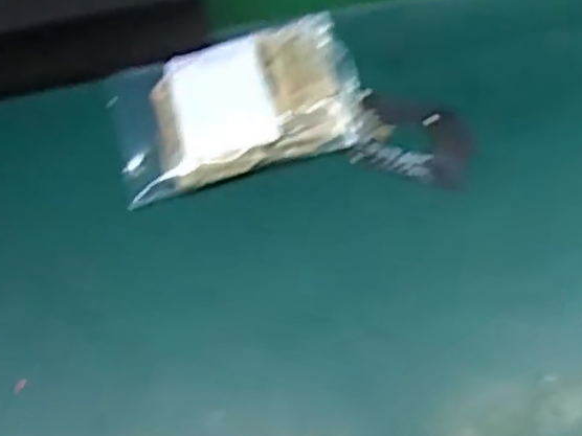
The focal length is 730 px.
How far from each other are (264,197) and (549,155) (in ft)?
0.525

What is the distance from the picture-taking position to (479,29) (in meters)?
0.412

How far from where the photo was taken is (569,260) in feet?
1.332

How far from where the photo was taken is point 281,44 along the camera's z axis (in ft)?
1.327

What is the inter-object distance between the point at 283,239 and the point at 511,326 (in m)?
0.129

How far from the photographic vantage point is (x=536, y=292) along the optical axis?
0.401 meters

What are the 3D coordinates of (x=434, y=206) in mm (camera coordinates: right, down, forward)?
(77, -6, 397)

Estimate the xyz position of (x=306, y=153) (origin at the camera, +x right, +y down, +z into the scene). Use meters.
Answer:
(0.008, -0.035, 0.391)

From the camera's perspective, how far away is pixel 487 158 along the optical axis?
0.404 metres

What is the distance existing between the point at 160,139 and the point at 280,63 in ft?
0.252

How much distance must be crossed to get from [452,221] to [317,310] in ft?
0.286

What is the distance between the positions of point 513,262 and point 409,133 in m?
0.089

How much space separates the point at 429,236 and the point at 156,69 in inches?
6.88

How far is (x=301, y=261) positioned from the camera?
39.0cm

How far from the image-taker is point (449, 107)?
0.407 meters

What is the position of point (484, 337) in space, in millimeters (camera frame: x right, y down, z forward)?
(101, 62, 390)

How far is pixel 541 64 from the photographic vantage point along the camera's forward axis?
1.373 ft

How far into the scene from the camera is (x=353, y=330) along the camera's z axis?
1.266ft
